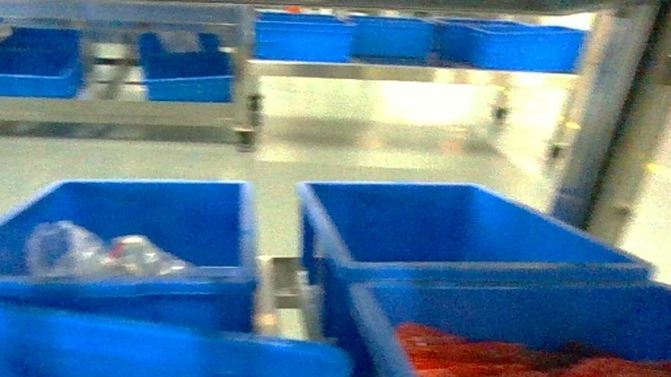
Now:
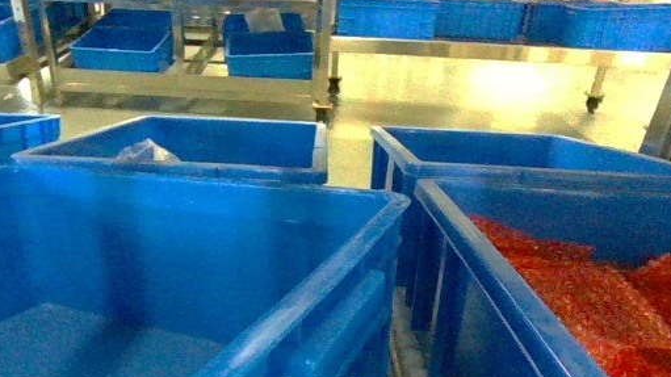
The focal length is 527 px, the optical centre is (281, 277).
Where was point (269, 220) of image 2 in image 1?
[203, 369]
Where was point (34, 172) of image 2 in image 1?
out of view
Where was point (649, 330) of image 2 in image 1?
out of view
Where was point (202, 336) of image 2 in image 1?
out of view
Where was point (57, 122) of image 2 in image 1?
out of view
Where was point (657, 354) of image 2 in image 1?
out of view
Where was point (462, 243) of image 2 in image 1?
out of view
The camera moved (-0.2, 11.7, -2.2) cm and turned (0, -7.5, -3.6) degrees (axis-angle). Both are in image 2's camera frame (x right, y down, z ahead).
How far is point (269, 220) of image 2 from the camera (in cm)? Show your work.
In image 1: (203, 369)
Lens distortion: small
Without the rotation = (203, 369) rotated by (0, 7.5, 3.6) degrees = (267, 365)
Shift in y = 365 - 220 = 145 px
Pixels from centre = 365 - 277 = 88 px
Depth = (focal length * move down - pixels from centre * move ahead) / shift = (527 * 11.7 - 88 * (-2.2)) / 145 = (6165.9 - (-193.6)) / 145 = 6359.5 / 145 = 43.9 cm
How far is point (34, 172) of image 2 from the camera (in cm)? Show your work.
In image 1: out of view, so can't triangulate
Depth by eye ~ 53.5 cm
